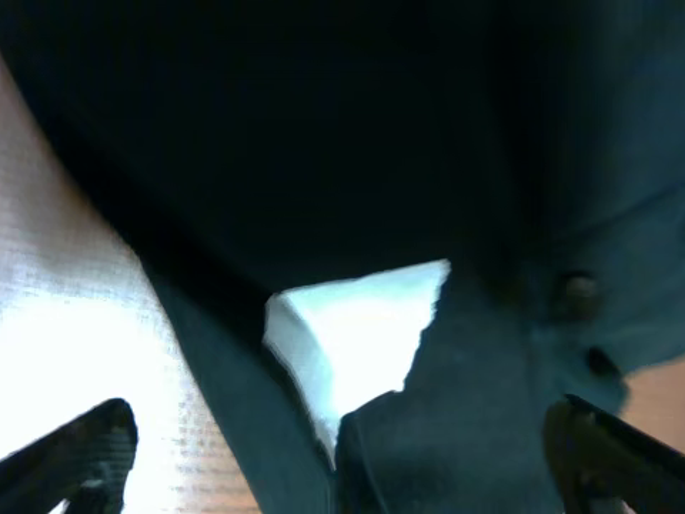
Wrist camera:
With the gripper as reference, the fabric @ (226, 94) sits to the left.
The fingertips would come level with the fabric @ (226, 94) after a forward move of 7cm.
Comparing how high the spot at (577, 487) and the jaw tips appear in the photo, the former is lower.
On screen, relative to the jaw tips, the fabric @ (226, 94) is higher.
